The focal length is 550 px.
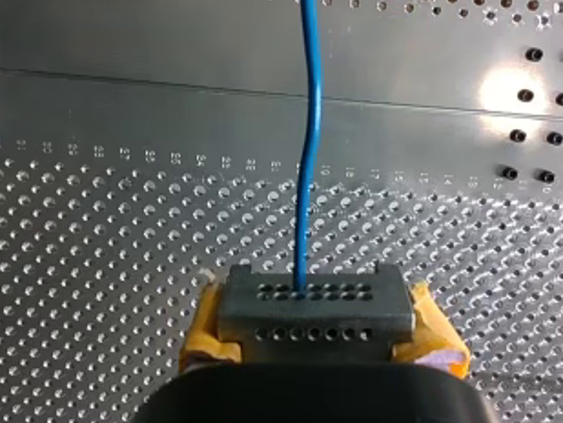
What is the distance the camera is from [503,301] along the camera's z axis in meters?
0.466

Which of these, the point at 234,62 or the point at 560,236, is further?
the point at 560,236

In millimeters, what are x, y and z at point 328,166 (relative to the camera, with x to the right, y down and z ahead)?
(38, -36, 439)

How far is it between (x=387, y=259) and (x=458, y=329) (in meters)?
0.093

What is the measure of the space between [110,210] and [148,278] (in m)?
0.066

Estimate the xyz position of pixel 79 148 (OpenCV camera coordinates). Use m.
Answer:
(-0.159, -0.049, 0.443)

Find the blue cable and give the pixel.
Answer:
(314, 130)

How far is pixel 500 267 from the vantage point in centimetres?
45.7

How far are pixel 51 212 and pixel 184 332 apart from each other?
150mm

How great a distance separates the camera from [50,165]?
1.467 feet

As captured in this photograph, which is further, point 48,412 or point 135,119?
point 48,412

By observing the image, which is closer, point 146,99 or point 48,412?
point 146,99

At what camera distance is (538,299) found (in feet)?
1.524

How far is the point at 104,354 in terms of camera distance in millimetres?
494

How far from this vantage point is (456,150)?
43.1cm

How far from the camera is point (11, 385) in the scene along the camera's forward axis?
0.505 metres

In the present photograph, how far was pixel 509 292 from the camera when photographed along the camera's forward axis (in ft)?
1.526

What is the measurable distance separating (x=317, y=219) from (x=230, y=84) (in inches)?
5.02
